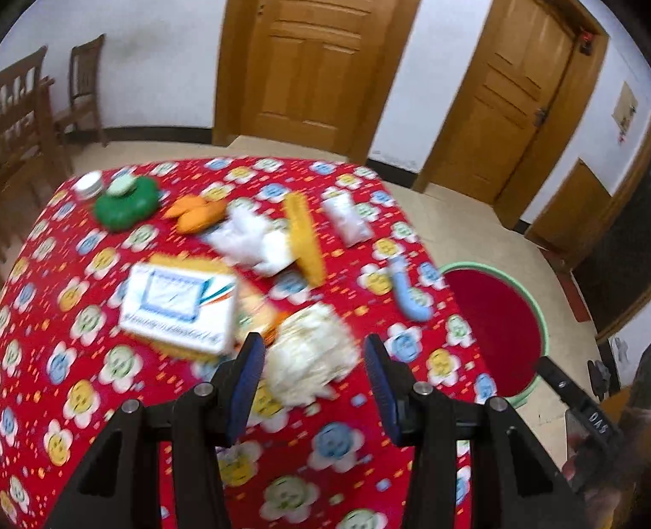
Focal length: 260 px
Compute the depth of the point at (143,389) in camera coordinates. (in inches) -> 6 in
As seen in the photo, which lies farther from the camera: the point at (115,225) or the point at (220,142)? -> the point at (220,142)
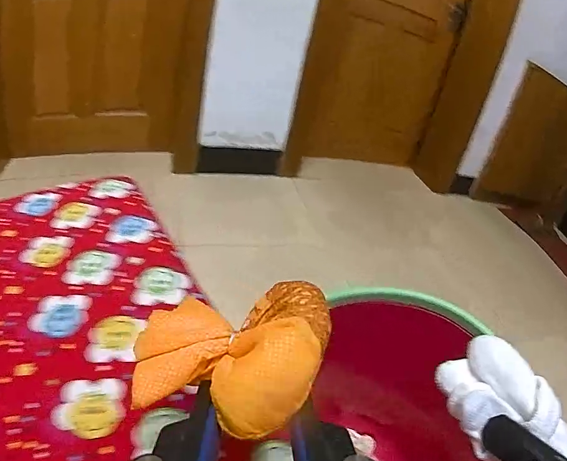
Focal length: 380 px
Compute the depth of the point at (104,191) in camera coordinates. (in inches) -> 13 in
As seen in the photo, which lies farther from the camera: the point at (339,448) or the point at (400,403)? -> the point at (400,403)
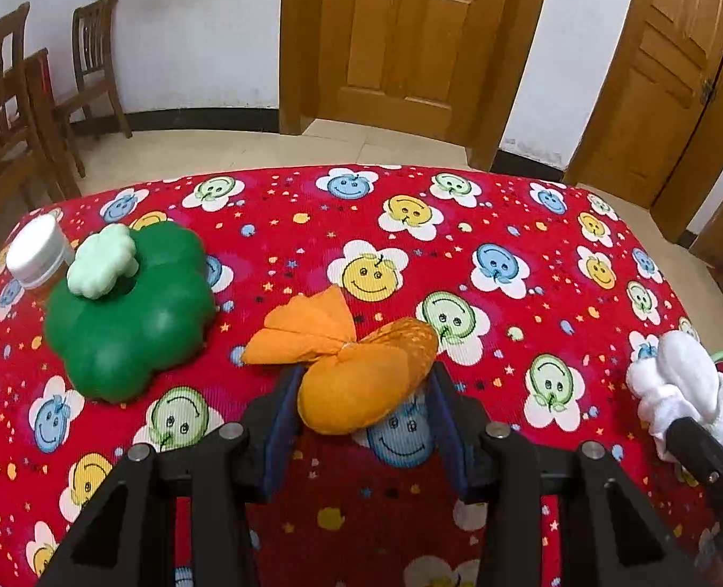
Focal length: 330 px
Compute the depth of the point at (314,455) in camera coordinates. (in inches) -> 4 in
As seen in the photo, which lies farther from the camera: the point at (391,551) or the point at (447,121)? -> the point at (447,121)
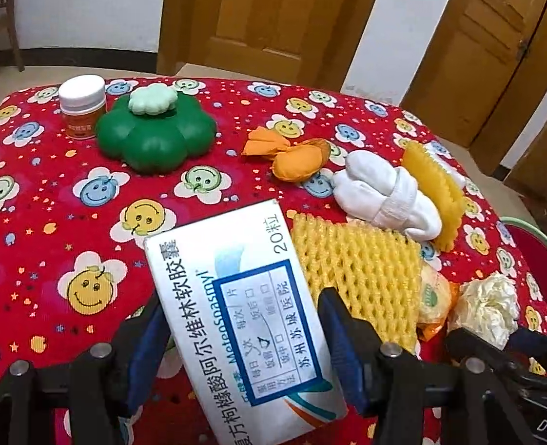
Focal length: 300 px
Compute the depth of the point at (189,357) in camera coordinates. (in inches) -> 3 in
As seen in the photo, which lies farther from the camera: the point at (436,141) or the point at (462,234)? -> the point at (436,141)
